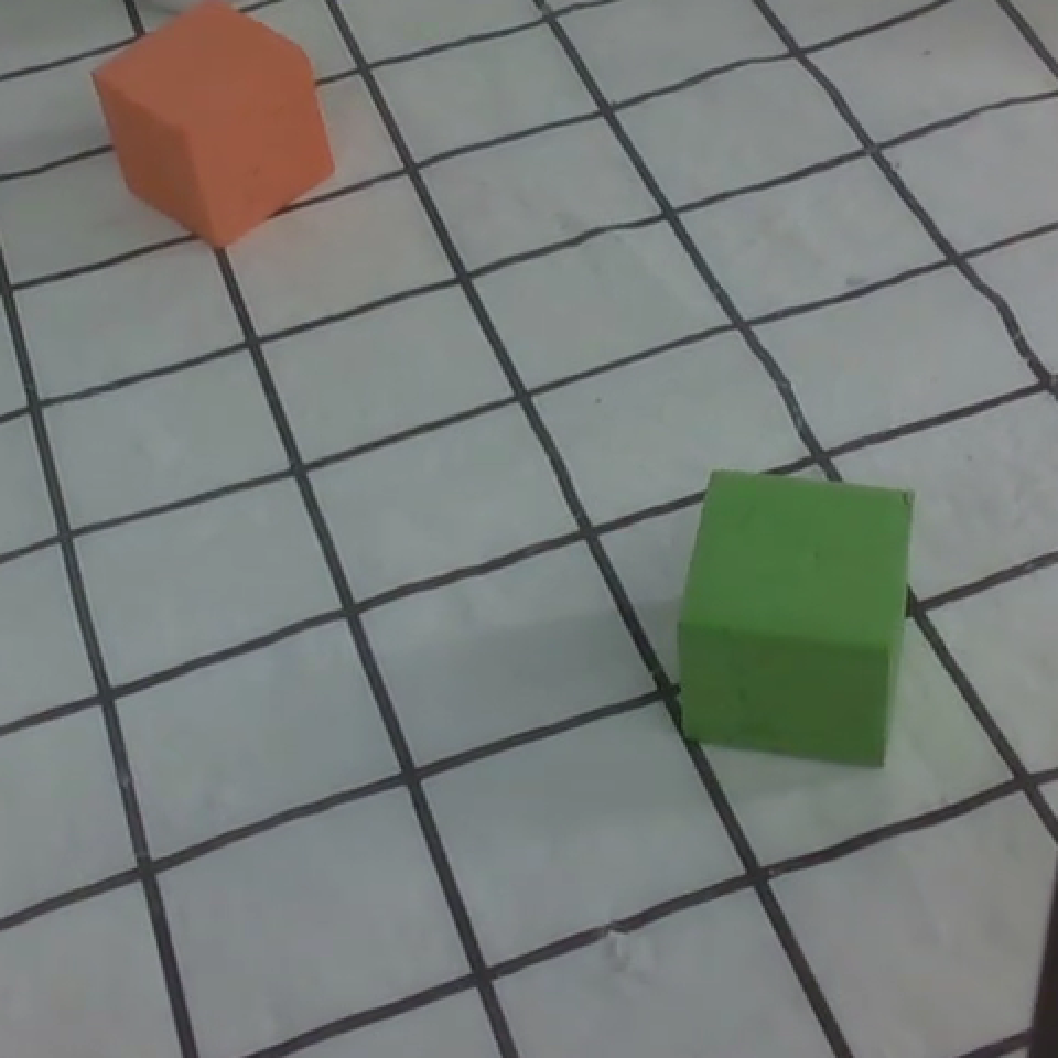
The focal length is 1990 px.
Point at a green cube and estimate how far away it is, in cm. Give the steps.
Pixel: (794, 613)
Endpoints: (774, 753), (812, 478)
Span in pixels = √((812 − 774)² + (753 − 478)²) = 278 px
True span ≈ 4.8 cm
Distance = focal length × true span / span in pixels = 1990 × 4.8 / 278 = 34.4 cm
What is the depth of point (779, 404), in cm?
40.0
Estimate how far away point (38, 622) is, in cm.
38.6
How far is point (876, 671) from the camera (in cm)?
32.0
